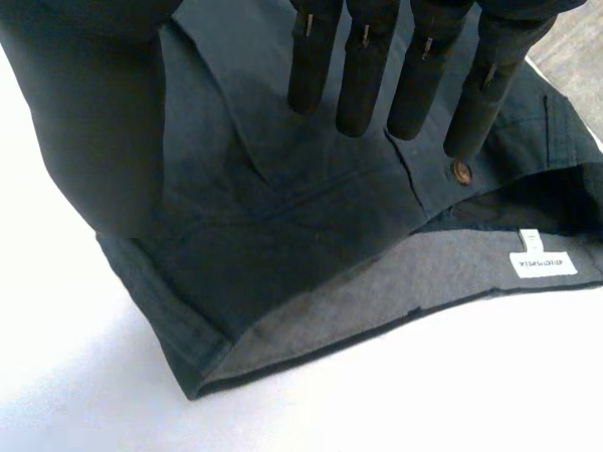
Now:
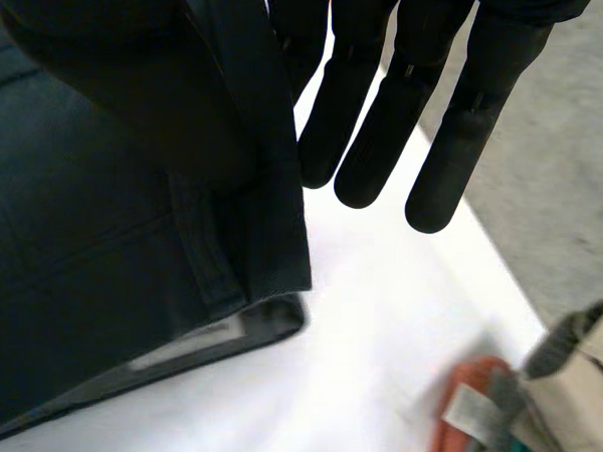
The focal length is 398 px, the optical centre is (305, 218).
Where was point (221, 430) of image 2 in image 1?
out of view
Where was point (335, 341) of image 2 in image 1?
[596, 449]
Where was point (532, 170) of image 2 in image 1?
out of view
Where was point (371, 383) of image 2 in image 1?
out of view
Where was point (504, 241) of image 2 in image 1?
out of view
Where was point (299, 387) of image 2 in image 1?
out of view
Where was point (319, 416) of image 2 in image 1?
out of view
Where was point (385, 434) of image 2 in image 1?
out of view
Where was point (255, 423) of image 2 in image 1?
out of view
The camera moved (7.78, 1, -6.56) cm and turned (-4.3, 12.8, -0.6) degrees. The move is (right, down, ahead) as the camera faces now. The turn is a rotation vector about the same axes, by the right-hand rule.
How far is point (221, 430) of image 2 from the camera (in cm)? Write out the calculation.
In image 1: out of view, so can't triangulate
Estimated depth ≈ 22.7 cm
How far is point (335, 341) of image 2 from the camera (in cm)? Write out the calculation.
In image 1: (596, 449)
Lens distortion: small
Without the rotation = (596, 449) rotated by (4.3, -12.8, 0.6) degrees = (468, 389)
Shift in x = 468 − 335 = 133 px
Pixels from centre = 468 − 305 = 163 px
Depth = (focal length × move right − pixels from centre × move ahead) ÷ shift = (398 × 7.78 − 163 × (-6.56)) ÷ 133 = (3096.44 − (-1069.28)) ÷ 133 = 4165.72 ÷ 133 = 31.3 cm
